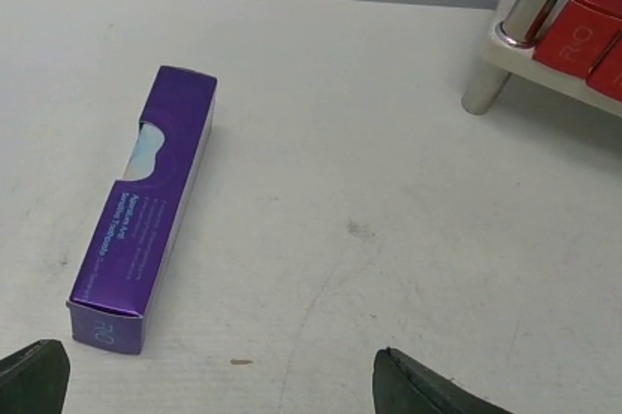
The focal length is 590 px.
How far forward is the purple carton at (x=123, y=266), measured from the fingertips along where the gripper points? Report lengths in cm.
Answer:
12.2cm
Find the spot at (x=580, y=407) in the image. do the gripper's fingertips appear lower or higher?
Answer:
higher
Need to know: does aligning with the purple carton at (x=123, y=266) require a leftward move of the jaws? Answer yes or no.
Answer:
yes
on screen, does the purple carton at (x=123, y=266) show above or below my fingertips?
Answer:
above
